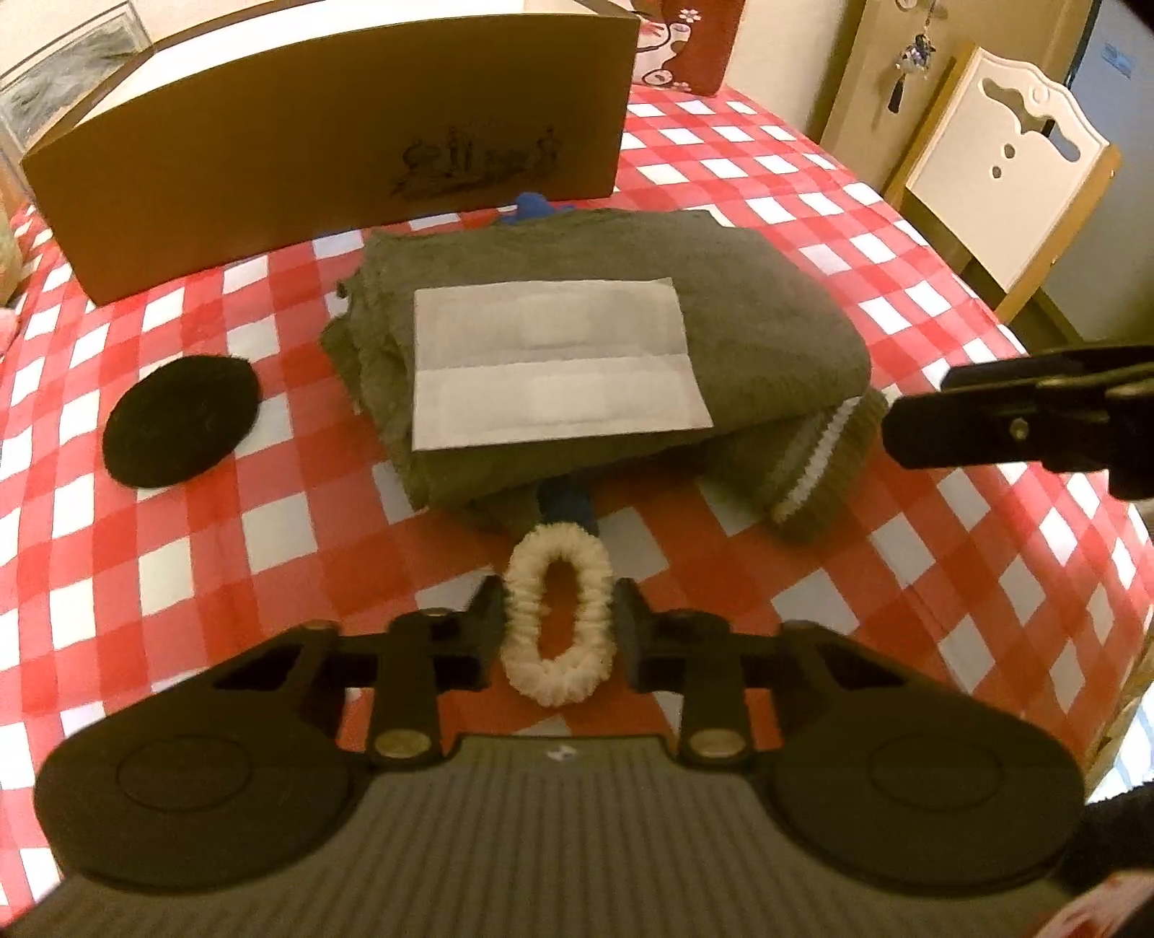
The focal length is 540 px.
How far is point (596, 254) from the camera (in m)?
0.203
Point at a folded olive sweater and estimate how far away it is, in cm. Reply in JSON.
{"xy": [758, 309], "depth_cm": 18.6}
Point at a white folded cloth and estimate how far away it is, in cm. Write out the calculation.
Position in the image: (551, 364)
Edges: (414, 370), (687, 349)
Size in pixels = √((687 - 414)² + (370 - 349)²) = 274 px
True size ≈ 8.9 cm
Distance from the camera = focal length · true size / size in pixels = 540 · 8.9 / 274 = 17.5 cm
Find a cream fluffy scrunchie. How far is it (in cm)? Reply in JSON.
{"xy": [557, 614], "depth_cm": 16.5}
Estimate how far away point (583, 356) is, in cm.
16.9
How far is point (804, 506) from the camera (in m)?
0.176
